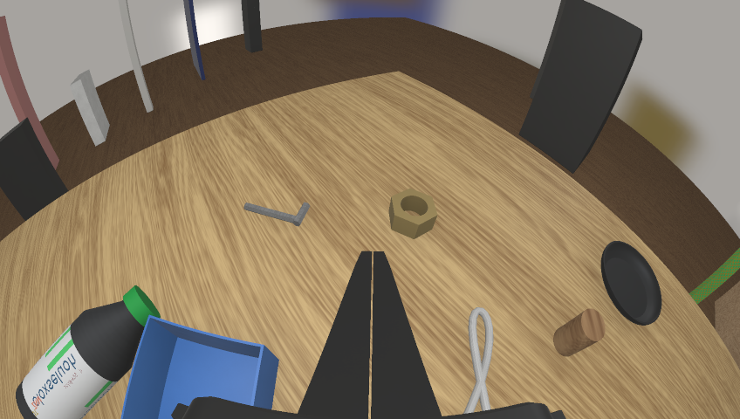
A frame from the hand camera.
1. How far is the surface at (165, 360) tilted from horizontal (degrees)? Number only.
90
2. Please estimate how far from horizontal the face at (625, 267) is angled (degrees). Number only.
0
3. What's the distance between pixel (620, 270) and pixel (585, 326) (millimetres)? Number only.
153
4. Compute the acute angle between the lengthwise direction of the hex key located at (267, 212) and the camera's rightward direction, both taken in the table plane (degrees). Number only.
14
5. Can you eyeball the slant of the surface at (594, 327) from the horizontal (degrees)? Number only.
0
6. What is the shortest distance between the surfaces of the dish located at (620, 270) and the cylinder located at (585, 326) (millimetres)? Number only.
62
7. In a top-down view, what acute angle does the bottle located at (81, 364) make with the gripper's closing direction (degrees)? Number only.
55
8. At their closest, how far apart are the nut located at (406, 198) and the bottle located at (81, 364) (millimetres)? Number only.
204
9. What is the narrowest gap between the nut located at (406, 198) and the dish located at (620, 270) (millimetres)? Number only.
191
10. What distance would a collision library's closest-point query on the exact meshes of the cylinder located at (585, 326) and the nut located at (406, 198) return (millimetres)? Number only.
148
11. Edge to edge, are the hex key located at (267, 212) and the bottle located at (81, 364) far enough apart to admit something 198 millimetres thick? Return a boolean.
False
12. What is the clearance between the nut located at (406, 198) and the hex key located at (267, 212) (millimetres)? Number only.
74
